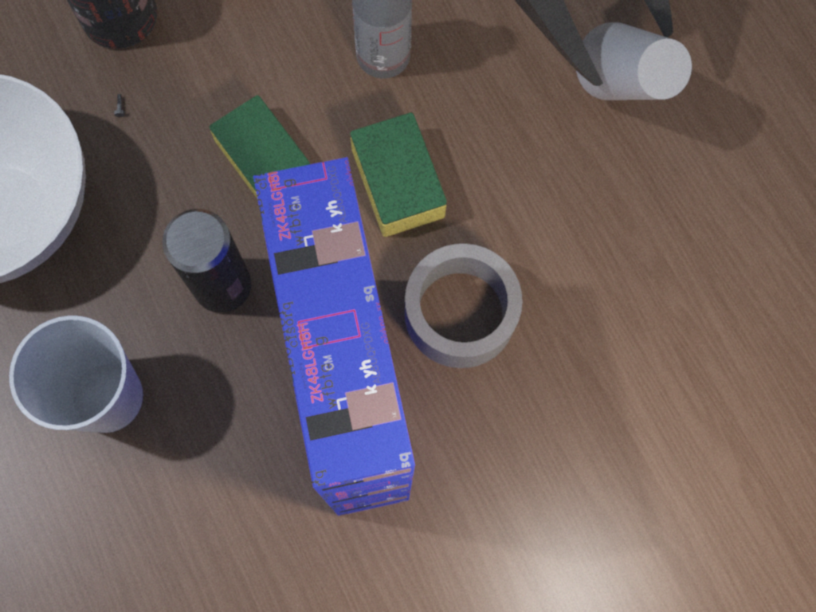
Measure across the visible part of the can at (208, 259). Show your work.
Actual size ≈ 5.0 cm
Endpoints: (179, 275), (236, 246)
Apparent size = sqrt((236 - 179)^2 + (275 - 246)^2) = 64 px
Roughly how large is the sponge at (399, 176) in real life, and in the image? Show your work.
Actual size ≈ 10.0 cm
Endpoints: (380, 122), (417, 225)
Apparent size = sqrt((417 - 380)^2 + (225 - 122)^2) = 109 px
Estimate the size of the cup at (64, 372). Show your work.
Actual size ≈ 9.7 cm
Endpoints: (10, 369), (138, 377)
Apparent size = sqrt((138 - 10)^2 + (377 - 369)^2) = 128 px
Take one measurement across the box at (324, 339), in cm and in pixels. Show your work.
Actual size ≈ 6.2 cm
Endpoints: (286, 347), (384, 328)
Apparent size = sqrt((384 - 286)^2 + (347 - 328)^2) = 100 px
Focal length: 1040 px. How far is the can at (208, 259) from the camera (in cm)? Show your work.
Depth = focal length * actual size / apparent size = 1040 * 5.0 / 64 = 81.2 cm
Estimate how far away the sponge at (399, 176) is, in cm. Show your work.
Depth = focal length * actual size / apparent size = 1040 * 10.0 / 109 = 95.4 cm
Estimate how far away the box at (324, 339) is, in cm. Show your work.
Depth = focal length * actual size / apparent size = 1040 * 6.2 / 100 = 64.5 cm
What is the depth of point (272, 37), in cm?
100.5
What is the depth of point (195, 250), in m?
0.808
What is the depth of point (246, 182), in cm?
95.2
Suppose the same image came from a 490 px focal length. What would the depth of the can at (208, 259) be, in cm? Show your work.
Depth = focal length * actual size / apparent size = 490 * 5.0 / 64 = 38.3 cm
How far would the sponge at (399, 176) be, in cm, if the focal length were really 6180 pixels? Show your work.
Depth = focal length * actual size / apparent size = 6180 * 10.0 / 109 = 567.0 cm
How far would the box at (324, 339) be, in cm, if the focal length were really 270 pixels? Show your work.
Depth = focal length * actual size / apparent size = 270 * 6.2 / 100 = 16.7 cm
